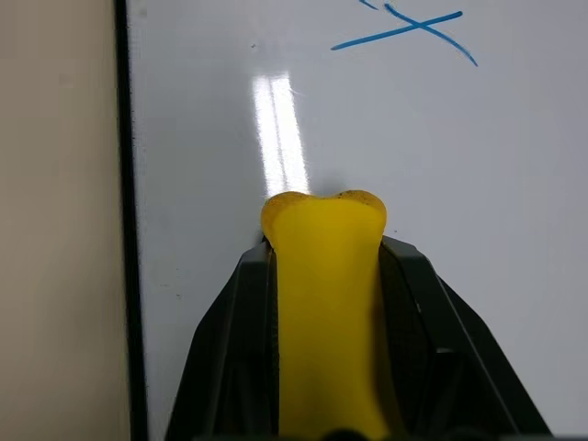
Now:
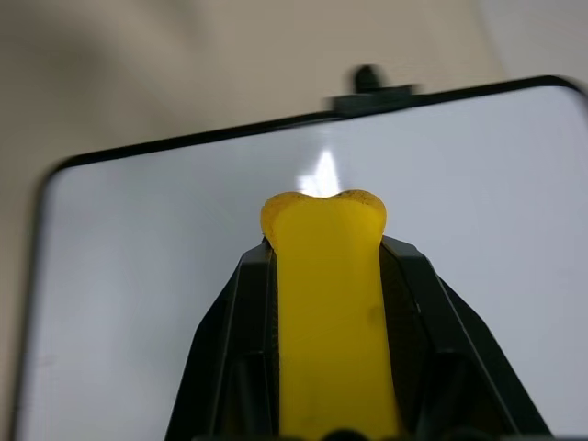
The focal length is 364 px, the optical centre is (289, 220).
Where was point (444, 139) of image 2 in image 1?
out of view
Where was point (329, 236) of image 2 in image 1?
moved
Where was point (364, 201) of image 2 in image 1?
moved
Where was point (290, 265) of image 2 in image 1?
moved
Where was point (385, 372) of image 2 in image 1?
moved
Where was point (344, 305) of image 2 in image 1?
moved
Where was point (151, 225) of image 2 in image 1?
out of view
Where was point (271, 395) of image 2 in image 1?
on the gripper
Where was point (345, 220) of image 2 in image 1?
moved
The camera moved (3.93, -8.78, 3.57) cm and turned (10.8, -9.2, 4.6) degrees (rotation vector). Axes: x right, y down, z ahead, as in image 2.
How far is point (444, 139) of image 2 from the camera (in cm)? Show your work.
In image 1: out of view, so can't triangulate
Depth by eye: about 12.5 cm
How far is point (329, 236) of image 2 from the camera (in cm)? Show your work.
In image 1: it moved, so can't triangulate
Depth by eye: about 8.9 cm
